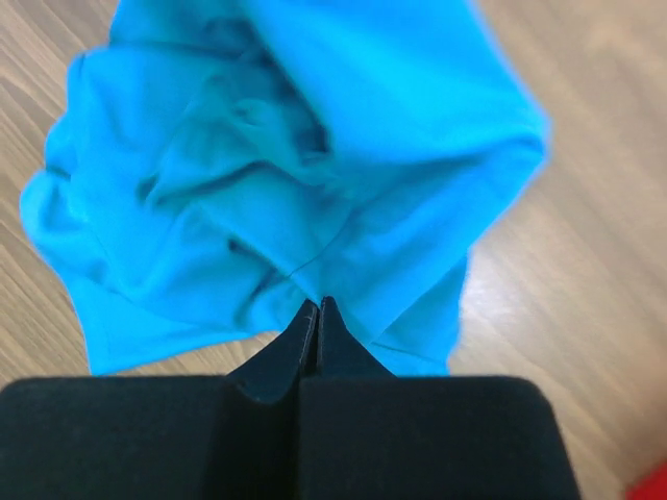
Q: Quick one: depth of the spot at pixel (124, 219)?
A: about 8.7 inches
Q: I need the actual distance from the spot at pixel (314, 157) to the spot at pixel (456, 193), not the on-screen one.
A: about 3.0 inches
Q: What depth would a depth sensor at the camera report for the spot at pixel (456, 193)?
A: about 8.1 inches
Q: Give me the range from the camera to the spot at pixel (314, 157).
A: about 8.5 inches
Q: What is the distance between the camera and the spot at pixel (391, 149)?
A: about 7.6 inches
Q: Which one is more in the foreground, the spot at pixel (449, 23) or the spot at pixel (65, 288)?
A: the spot at pixel (449, 23)
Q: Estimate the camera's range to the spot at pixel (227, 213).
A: about 8.4 inches
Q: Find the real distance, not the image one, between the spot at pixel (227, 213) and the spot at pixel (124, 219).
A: about 2.3 inches
